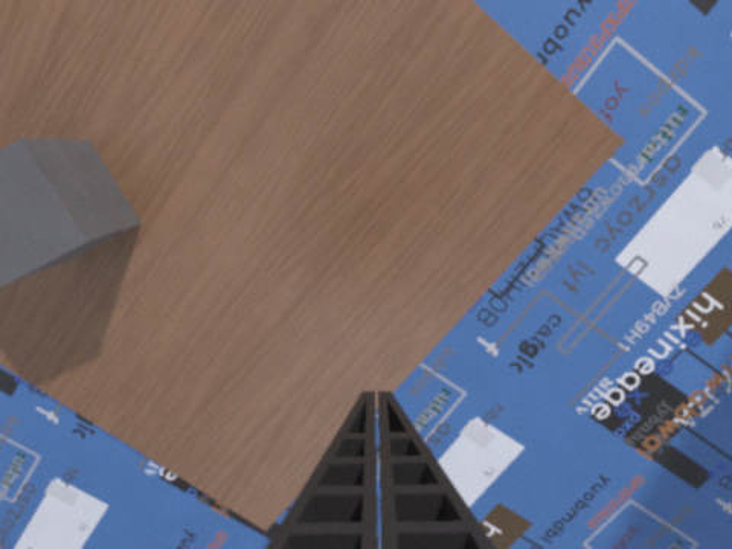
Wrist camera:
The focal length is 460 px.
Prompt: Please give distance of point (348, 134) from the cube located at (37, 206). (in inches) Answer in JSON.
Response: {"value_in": 4.6}

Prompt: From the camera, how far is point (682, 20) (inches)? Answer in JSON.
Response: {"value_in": 7.0}

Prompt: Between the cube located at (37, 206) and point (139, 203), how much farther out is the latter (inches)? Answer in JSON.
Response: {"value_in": 1.5}

